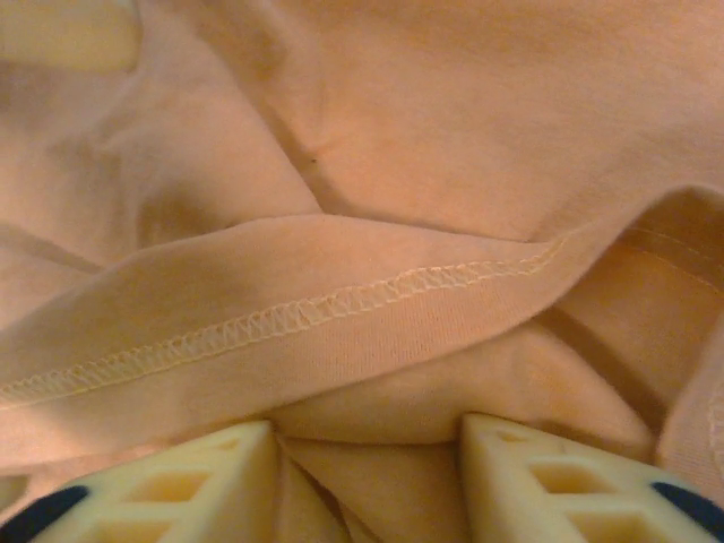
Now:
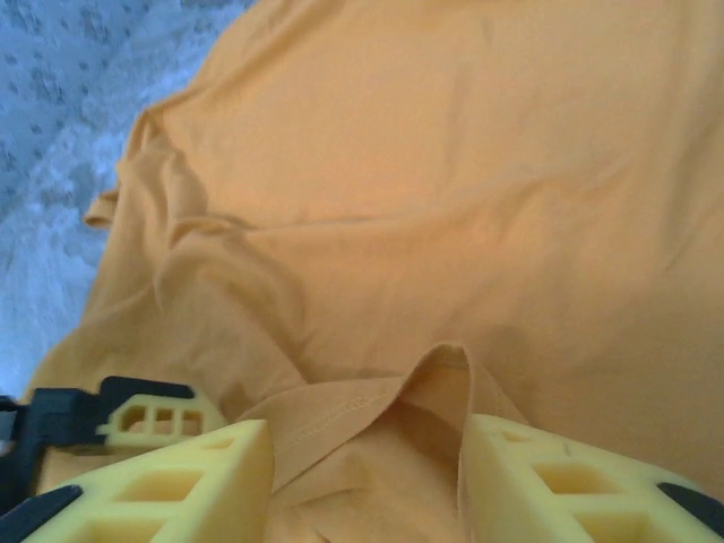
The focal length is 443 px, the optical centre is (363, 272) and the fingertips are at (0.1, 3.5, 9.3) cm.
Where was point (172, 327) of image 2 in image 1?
[77, 81]
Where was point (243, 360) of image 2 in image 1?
[205, 147]
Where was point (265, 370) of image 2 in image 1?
[245, 174]
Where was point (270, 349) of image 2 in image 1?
[258, 141]
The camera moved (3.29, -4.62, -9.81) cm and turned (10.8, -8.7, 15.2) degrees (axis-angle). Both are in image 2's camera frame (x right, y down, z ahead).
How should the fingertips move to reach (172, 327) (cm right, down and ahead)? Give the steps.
Same point in image 1: (77, 81)
Lens distortion: small
With the camera's turn undone = (77, 81) rotated by (-10.8, 8.7, -15.2) degrees = (150, 246)
Parallax in y = 246 - 327 = -81 px
Pixels from centre = 246 - 272 = -26 px
Depth = (focal length * move down - pixels from centre * move ahead) / parallax = (443 * (-4.62) - (-26) * (-9.81)) / (-81) = (-2046.66 - 255.06) / (-81) = -2301.72 / (-81) = 28.4 cm
Right of the camera = (x - centre x) * depth / focal length = (172 - 363) * 28.4 / 443 = -12.2 cm
Down from the camera = (y - centre y) * depth / focal length = (327 - 272) * 28.4 / 443 = 3.5 cm
Offset = (right, down, depth) - fingertips = (-12.2, 3.5, 28.4) - (0.1, 3.5, 9.3) = (-12.3, 0.0, 19.1) cm
Would the fingertips close on that exact spot? no
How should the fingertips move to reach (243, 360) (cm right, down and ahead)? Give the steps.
Same point in image 1: (205, 147)
Lens distortion: small
With the camera's turn undone = (205, 147) rotated by (-10.8, 8.7, -15.2) degrees = (266, 270)
Parallax in y = 270 - 360 = -90 px
Pixels from centre = 270 - 272 = -2 px
Depth = (focal length * move down - pixels from centre * move ahead) / parallax = (443 * (-4.62) - (-2) * (-9.81)) / (-90) = (-2046.66 - 19.62) / (-90) = -2066.28 / (-90) = 23.0 cm
Right of the camera = (x - centre x) * depth / focal length = (243 - 363) * 23.0 / 443 = -6.2 cm
Down from the camera = (y - centre y) * depth / focal length = (360 - 272) * 23.0 / 443 = 4.6 cm
Offset = (right, down, depth) - fingertips = (-6.2, 4.6, 23.0) - (0.1, 3.5, 9.3) = (-6.3, 1.1, 13.7) cm
Would the fingertips close on that exact spot? no
